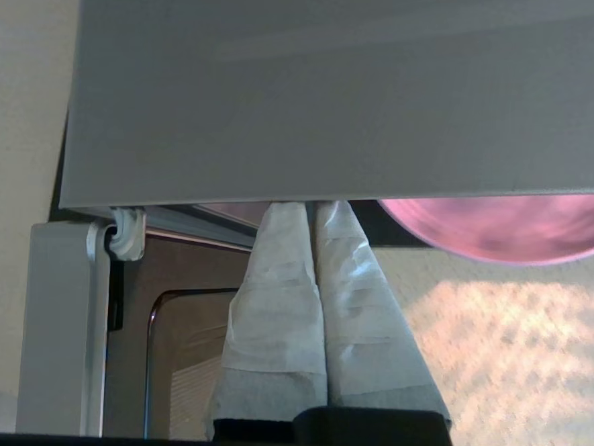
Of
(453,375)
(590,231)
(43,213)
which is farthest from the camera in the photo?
(43,213)

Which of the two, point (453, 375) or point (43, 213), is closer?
point (453, 375)

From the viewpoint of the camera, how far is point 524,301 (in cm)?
34.3

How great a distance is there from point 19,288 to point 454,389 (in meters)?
0.47

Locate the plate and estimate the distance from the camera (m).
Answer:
(512, 226), 0.283 m

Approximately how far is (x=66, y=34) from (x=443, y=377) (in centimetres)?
54.6

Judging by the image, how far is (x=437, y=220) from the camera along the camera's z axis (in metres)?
0.29

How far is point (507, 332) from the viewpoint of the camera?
34.4 cm

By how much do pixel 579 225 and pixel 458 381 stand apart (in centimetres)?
15.3

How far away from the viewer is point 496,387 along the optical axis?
0.34 meters

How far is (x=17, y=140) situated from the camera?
500mm

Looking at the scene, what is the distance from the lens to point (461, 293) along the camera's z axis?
356 millimetres

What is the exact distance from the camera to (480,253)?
272 millimetres

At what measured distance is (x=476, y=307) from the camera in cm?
35.2

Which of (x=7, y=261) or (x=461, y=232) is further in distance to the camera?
(x=7, y=261)

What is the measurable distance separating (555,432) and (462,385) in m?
0.07

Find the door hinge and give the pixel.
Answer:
[128,234]

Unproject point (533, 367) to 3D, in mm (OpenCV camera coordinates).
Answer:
(180, 110, 337)

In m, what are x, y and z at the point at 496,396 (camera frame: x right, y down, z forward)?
(0.154, 0.135, 0.341)
